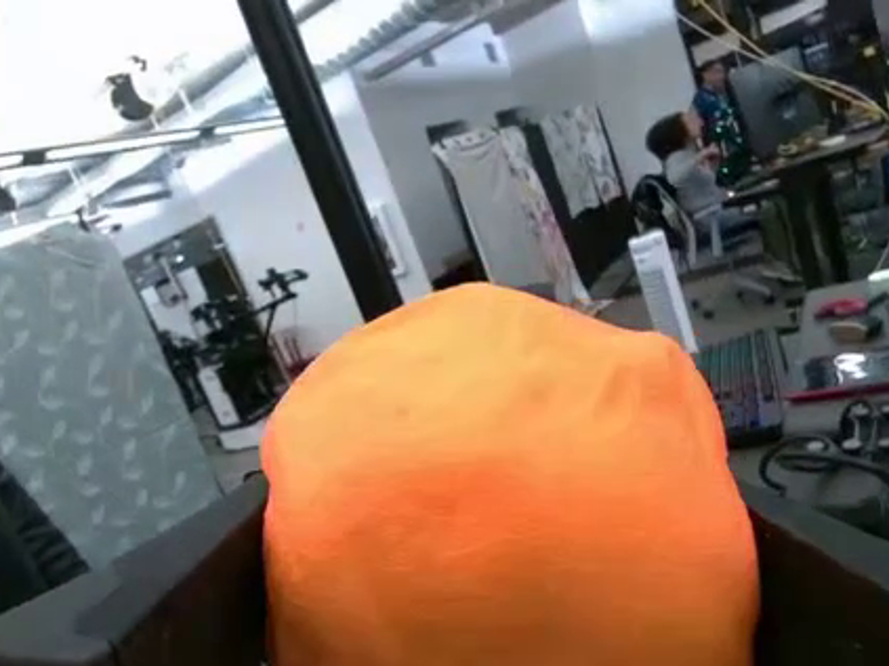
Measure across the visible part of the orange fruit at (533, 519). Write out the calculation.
Real size ≈ 6.2 cm
Edge pixels: (265, 519), (749, 519)
Apparent size = 749 − 265 = 484 px
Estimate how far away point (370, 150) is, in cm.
527.1
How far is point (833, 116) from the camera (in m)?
3.29
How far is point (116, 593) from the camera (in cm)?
6.5
